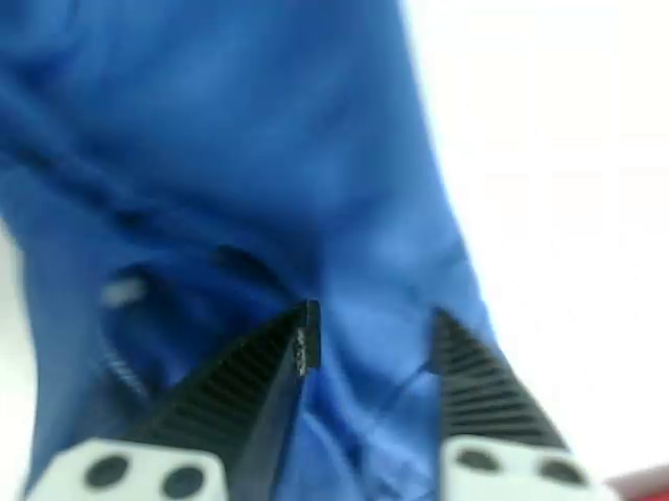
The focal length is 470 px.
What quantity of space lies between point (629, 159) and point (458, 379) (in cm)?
9.3

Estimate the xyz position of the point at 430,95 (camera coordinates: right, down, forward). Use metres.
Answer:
(0.023, -0.043, 0.131)

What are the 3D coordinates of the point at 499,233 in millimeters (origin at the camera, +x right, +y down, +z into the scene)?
(47, -5, 145)

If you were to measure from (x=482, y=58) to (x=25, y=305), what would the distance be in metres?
0.151

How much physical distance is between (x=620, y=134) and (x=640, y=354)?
0.255 ft

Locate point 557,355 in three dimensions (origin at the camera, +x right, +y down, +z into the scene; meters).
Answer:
(0.072, 0.036, 0.162)

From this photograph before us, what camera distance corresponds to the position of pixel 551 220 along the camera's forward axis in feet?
0.476

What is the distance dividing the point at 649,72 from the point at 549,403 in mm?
111

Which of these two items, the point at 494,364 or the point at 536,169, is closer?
the point at 494,364

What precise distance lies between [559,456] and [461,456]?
0.052ft

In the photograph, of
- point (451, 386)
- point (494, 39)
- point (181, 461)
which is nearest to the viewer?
point (181, 461)

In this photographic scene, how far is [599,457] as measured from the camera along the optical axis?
0.178 meters

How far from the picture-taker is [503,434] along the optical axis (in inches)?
3.22

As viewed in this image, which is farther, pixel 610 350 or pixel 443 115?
pixel 610 350

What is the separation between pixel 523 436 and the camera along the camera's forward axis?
0.266 feet

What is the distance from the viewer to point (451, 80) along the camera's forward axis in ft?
0.427

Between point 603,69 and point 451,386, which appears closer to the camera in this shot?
point 451,386

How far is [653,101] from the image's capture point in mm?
135

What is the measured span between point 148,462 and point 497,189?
11.4cm

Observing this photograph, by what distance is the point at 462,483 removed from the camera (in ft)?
0.228

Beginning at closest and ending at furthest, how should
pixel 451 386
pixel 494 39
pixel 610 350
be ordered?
1. pixel 451 386
2. pixel 494 39
3. pixel 610 350

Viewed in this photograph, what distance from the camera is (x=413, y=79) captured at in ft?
0.409

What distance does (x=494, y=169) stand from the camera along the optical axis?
13.9 centimetres
